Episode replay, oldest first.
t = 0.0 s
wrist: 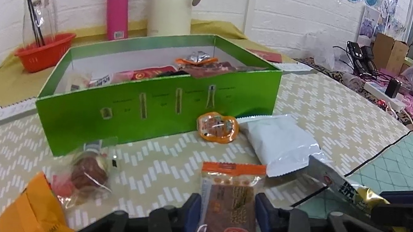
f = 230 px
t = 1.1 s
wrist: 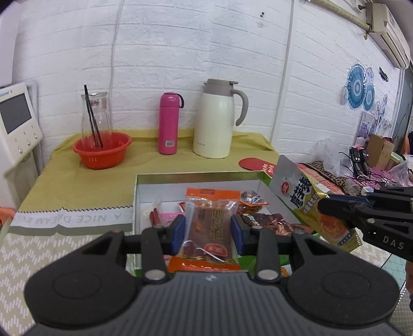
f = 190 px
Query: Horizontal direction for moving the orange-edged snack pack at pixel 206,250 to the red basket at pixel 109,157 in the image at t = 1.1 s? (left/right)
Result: left
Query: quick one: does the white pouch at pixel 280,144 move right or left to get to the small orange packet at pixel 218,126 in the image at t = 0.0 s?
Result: left
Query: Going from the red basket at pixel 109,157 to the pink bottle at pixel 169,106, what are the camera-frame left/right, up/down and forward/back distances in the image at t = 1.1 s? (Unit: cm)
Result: 14.5 cm to the right, then 16.3 cm up, then 9.6 cm forward
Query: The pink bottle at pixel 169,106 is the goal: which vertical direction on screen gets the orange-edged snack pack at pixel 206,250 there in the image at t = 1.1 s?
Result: up
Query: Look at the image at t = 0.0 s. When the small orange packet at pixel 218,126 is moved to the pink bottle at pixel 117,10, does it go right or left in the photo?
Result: left
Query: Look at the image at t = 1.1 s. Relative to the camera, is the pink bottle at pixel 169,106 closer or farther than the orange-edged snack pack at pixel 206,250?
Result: farther
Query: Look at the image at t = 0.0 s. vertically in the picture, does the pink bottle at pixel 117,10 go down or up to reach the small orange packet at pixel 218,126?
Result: down
